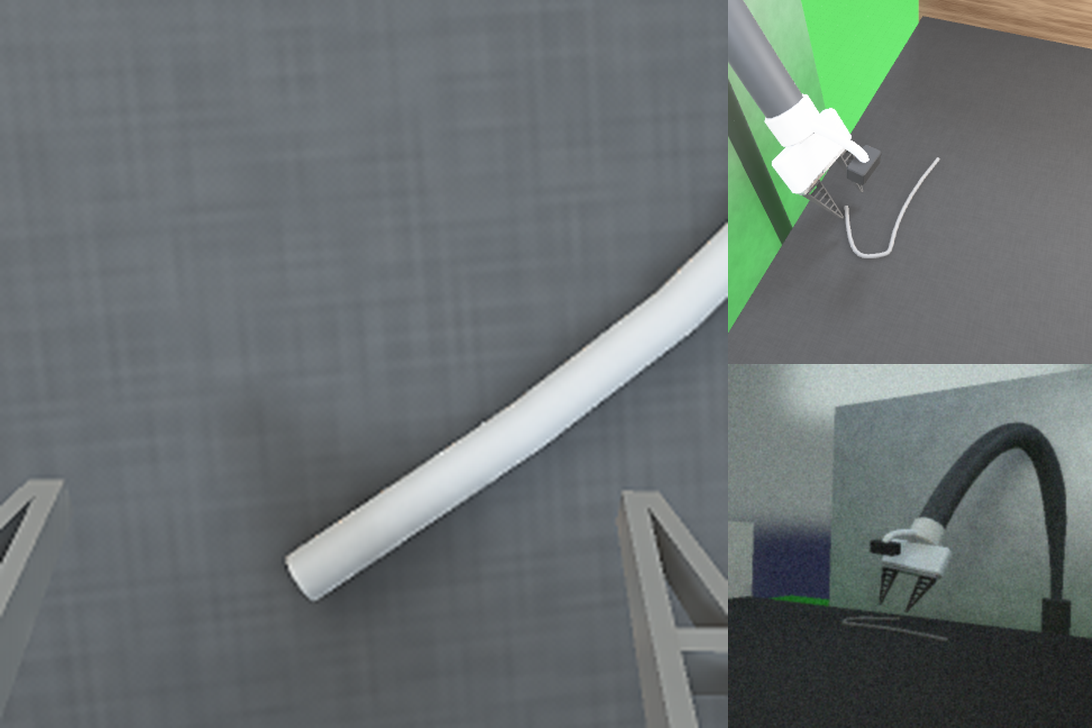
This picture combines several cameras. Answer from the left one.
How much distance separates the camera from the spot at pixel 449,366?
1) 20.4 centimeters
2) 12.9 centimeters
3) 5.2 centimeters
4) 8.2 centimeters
2)
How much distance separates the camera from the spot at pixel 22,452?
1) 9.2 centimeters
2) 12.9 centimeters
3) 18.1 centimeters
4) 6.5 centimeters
2)
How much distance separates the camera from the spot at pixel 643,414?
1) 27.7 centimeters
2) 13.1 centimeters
2)
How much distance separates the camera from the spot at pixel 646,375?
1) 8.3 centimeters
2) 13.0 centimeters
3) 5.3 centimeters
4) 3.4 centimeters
2)
